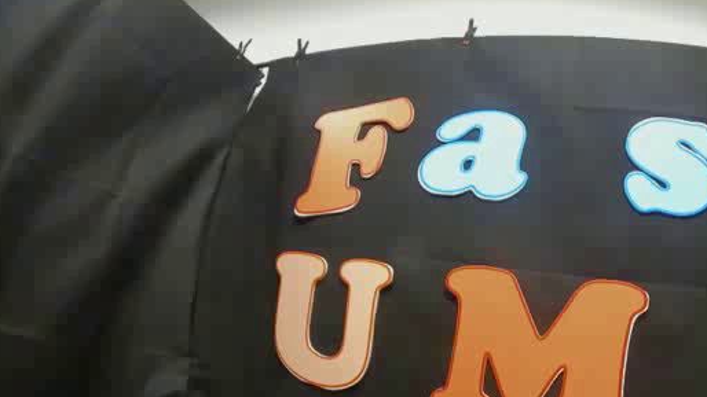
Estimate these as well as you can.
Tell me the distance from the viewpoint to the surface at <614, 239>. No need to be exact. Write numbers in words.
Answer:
Six hundred seventy-two millimetres.
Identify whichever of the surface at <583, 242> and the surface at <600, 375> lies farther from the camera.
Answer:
The surface at <583, 242>.
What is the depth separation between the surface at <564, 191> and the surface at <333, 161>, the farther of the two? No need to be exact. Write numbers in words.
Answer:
Two hundred ninety-three millimetres.
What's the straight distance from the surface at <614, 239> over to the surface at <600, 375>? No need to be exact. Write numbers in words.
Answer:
Two hundred seventy-five millimetres.
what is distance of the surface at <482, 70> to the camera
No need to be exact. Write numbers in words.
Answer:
Nine hundred sixty-eight millimetres.
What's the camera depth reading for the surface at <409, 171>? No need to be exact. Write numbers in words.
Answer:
Nine hundred thirty-four millimetres.
